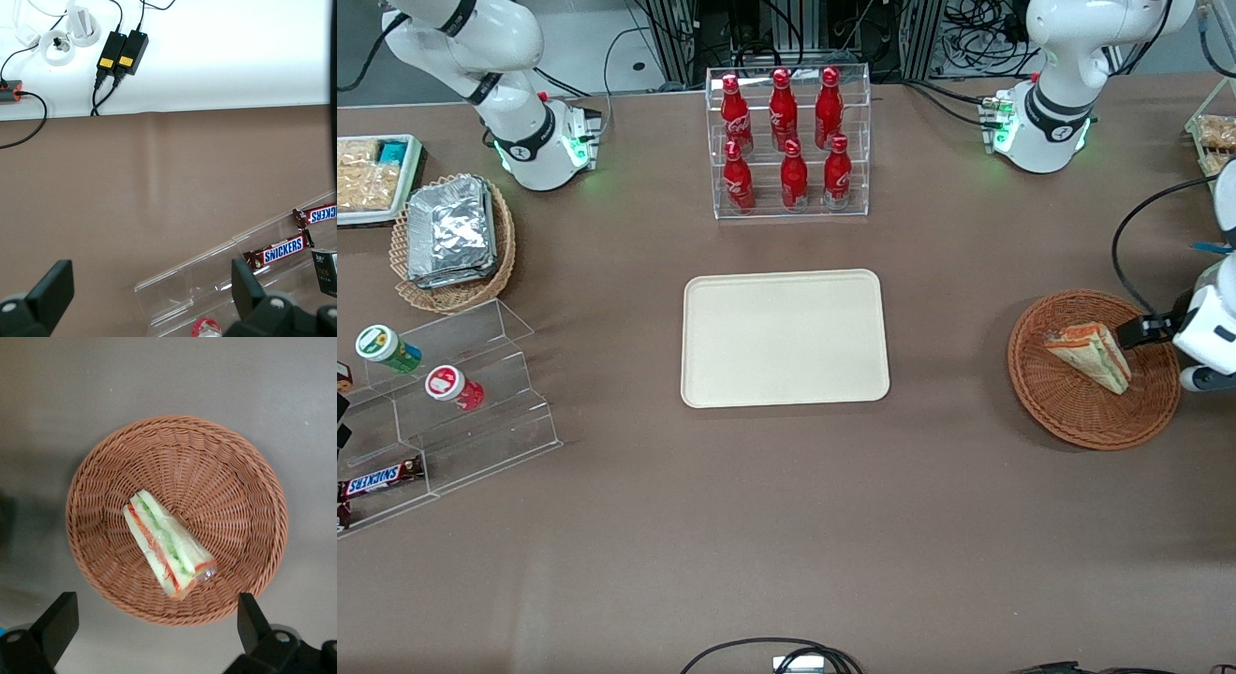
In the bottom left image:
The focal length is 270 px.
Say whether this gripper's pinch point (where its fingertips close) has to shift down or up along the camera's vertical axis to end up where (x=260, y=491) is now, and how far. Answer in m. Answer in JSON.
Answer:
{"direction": "up", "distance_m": 0.072}

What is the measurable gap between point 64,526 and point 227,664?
367 mm

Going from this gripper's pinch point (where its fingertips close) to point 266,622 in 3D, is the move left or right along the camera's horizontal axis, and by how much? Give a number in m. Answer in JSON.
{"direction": "right", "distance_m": 0.047}

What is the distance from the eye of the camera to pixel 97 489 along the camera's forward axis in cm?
38.7

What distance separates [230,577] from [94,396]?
12.71 inches

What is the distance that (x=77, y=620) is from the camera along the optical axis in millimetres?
150

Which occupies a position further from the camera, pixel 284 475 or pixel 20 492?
pixel 20 492

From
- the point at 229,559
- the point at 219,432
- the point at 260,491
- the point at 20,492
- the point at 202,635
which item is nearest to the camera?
the point at 219,432

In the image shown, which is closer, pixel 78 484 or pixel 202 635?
pixel 78 484

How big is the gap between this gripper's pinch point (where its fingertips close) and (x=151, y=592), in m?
0.274

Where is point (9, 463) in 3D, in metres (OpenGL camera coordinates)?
(-0.240, 0.063, -0.421)

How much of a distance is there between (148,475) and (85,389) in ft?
0.474

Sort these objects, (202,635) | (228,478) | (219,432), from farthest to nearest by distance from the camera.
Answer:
(202,635), (228,478), (219,432)

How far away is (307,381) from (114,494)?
0.982 feet

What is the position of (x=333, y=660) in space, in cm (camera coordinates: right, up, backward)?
(5.5, -5.2, -8.7)

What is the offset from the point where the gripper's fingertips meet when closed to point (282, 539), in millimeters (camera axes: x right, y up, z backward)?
(150, 11, -178)

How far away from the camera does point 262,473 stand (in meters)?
0.321

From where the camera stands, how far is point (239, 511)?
0.381 meters

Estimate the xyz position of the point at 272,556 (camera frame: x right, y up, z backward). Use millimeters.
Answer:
(134, -66, -345)

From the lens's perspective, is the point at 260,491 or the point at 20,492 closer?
the point at 260,491

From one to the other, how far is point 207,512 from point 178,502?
4.3cm

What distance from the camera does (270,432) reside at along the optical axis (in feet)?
1.188

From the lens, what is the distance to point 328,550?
0.394 meters

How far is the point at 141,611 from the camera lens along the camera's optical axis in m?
0.402

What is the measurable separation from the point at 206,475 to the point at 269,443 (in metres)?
0.096

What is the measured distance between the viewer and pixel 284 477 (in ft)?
1.230

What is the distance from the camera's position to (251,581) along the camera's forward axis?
368 millimetres
